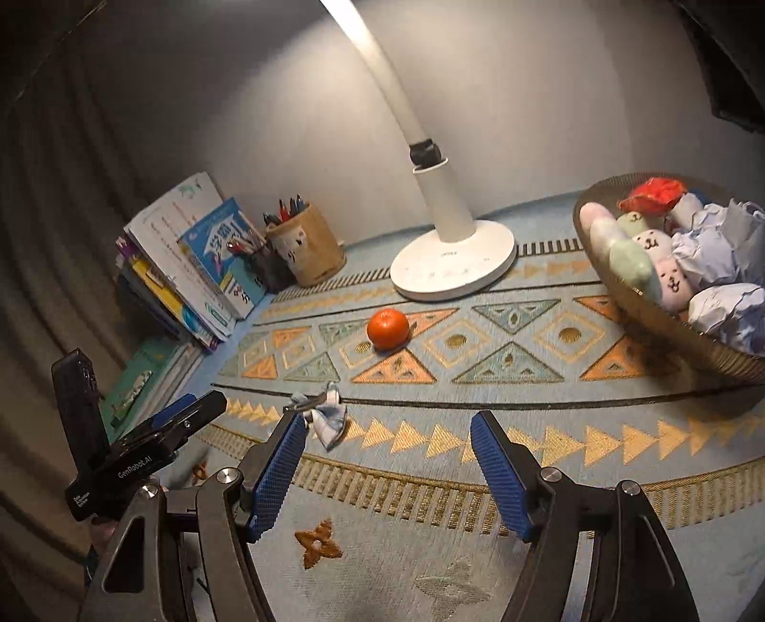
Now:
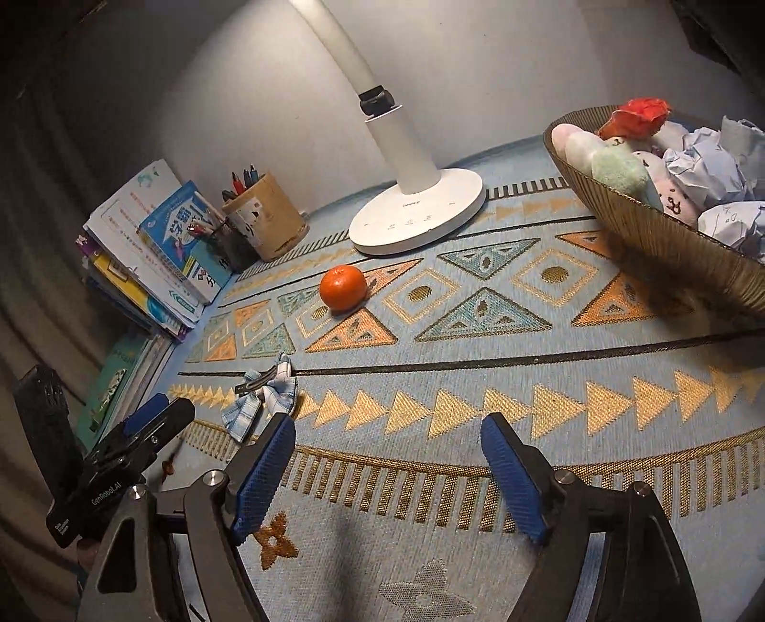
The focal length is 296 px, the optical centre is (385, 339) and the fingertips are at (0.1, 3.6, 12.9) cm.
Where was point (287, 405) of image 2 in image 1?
[336, 429]
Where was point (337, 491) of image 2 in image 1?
[382, 503]
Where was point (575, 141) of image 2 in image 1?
[598, 228]
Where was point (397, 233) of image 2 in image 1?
[436, 282]
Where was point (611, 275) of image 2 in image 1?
[616, 338]
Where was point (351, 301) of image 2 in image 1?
[396, 342]
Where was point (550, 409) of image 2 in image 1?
[557, 446]
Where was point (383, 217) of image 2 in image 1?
[423, 264]
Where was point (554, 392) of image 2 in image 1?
[561, 432]
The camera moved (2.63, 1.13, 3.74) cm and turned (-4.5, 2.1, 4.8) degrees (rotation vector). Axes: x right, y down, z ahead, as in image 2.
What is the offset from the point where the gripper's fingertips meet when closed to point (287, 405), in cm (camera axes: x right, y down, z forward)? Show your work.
In image 1: (336, 429)
Lens distortion: too large to triangulate
Depth ≈ 20.0 cm
Right of the camera ≈ -7.0 cm
Down from the camera ≈ 4.8 cm
Offset = (right, down, depth) - fingertips = (-7.0, 4.8, 20.0) - (0.1, 3.6, 12.9) = (-7.1, 1.2, 7.1) cm
If I closed now, would that point be between the fingertips? no
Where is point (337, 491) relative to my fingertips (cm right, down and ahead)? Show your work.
In image 1: (382, 503)
Lens distortion: too large to triangulate
Depth ≈ 14.8 cm
Right of the camera ≈ -2.6 cm
Down from the camera ≈ 8.5 cm
Offset = (right, down, depth) - fingertips = (-2.6, 8.5, 14.8) - (0.1, 3.6, 12.9) = (-2.7, 4.9, 1.9) cm
If I closed now, would that point be between the fingertips? no
